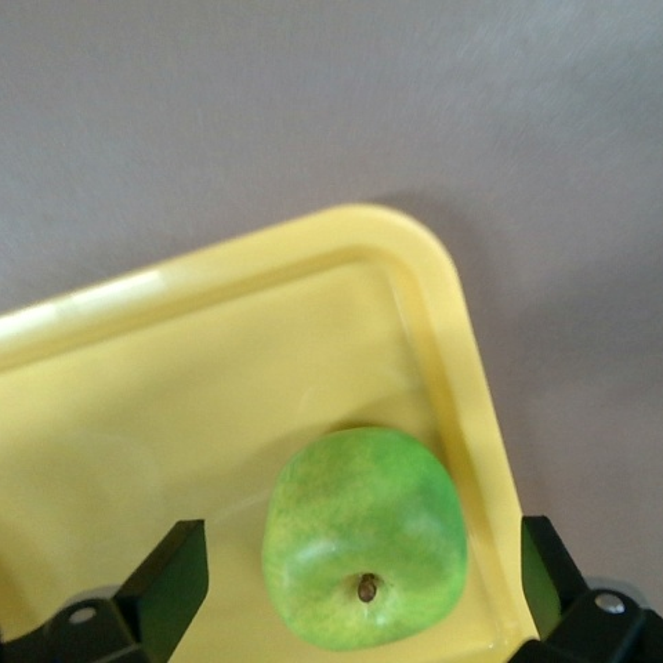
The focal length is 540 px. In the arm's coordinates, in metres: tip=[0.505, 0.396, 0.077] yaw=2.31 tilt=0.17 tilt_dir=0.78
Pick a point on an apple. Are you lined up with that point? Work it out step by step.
Apple: pixel (365, 555)
Going straight down, the gripper lands at: (366, 492)
Error right in the picture ≈ -0.001 m
Error up in the picture ≈ -0.018 m
Picture right, in the arm's axes = (cos(yaw), sin(yaw)) = (cos(2.31), sin(2.31)) = (-0.674, 0.739)
Picture up, in the arm's axes = (-sin(yaw), cos(yaw)) = (-0.739, -0.674)
Move = error right × picture right + error up × picture up = -0.001 × (-0.674, 0.739) + (-0.018) × (-0.739, -0.674) = (0.014, 0.011) m
New position = tip + move = (0.505, 0.396) + (0.014, 0.011) = (0.519, 0.407) m
Distance to move = √(0.014² + 0.011²) = 0.018 m
Lined up (within 0.02 m)? 0.018 < 0.02, so yes
